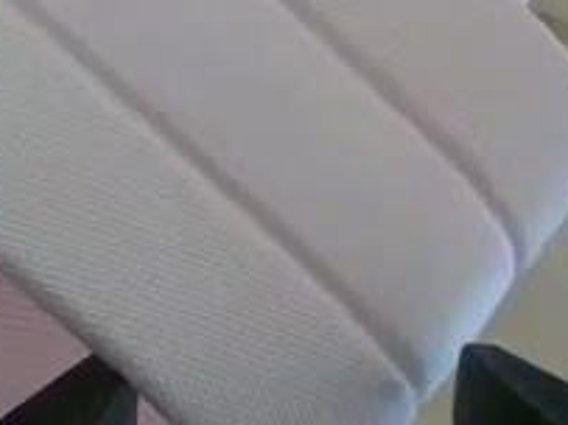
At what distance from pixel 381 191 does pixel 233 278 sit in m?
0.021

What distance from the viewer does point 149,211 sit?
0.100 meters

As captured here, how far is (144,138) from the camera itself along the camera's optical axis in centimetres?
10.0

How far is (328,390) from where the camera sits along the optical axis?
0.106 m

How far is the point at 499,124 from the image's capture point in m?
0.112

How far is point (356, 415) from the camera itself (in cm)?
10.7

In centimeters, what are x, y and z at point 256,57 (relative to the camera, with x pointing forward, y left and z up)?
(10.5, 0.4, 1.8)

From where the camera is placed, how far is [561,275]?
196 mm

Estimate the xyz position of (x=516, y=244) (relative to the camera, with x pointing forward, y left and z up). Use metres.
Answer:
(0.115, -0.028, -0.004)

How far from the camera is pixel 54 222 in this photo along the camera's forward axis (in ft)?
0.319

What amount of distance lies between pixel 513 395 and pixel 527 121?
40mm

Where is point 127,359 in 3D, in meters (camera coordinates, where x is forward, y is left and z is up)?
(0.098, 0.017, -0.016)

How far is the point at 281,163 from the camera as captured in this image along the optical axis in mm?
105

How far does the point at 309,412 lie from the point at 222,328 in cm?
1.4

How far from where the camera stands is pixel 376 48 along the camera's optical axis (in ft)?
0.357
